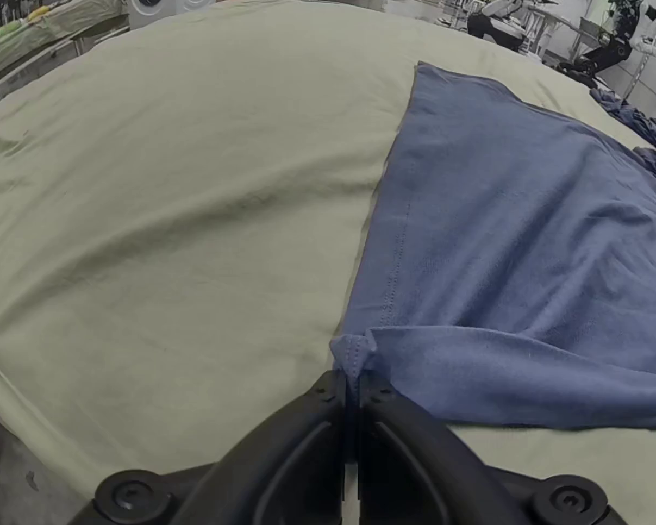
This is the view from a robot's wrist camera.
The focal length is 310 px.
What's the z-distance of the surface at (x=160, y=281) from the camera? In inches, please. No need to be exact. I'd say 5 in.
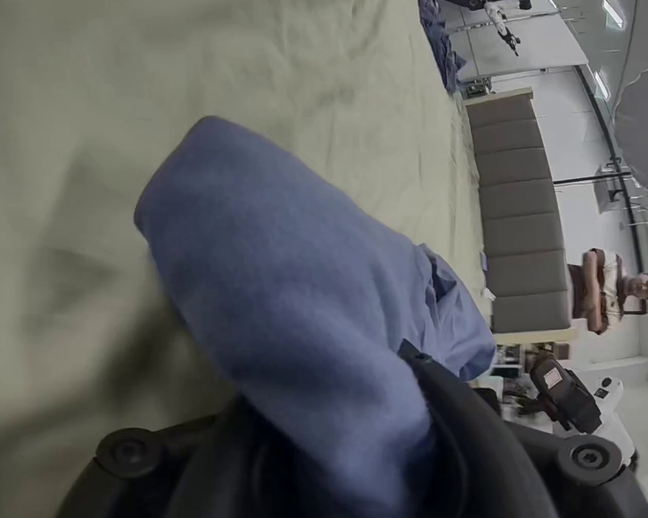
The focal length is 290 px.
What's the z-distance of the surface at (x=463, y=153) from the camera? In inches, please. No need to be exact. I'd say 32 in.
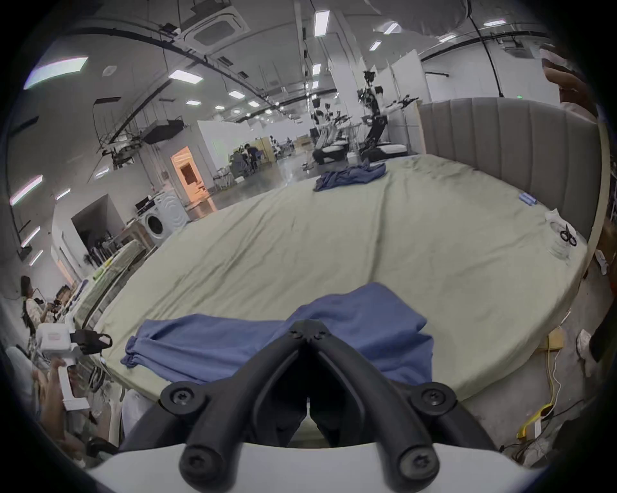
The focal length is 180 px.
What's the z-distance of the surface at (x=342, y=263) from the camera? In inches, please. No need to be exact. I'd say 14 in.
